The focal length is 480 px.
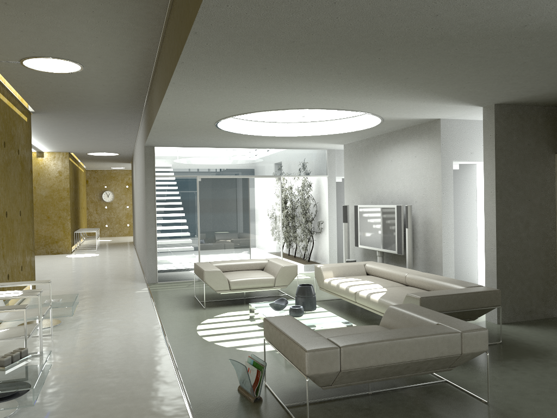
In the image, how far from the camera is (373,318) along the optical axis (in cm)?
633

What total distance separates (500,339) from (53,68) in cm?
634

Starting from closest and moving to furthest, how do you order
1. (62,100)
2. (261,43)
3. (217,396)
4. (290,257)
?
(261,43), (217,396), (62,100), (290,257)

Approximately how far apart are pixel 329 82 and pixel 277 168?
568 centimetres

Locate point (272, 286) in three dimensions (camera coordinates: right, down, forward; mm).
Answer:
(-88, 1190, 7405)

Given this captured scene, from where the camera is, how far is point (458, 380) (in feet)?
13.5

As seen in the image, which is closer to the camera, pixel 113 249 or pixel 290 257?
pixel 290 257

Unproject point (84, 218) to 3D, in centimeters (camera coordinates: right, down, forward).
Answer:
(-873, 43, 2173)

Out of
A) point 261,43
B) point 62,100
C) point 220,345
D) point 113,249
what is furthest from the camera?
point 113,249

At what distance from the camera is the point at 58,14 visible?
173 inches

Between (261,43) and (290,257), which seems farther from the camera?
(290,257)

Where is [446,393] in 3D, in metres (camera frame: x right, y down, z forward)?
(1.34, 1.47, 3.85)

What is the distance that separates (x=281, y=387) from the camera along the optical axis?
4.05 meters

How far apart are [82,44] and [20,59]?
106cm

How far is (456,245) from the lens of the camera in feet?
23.6

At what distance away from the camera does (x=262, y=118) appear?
26.9 ft

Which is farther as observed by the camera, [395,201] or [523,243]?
[395,201]

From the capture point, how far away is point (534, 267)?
20.0 ft

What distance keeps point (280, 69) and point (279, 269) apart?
12.9ft

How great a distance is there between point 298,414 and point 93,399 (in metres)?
1.67

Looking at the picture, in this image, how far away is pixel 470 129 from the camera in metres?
7.05

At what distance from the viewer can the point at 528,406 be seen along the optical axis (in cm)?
359

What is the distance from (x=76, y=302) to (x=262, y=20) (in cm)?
512
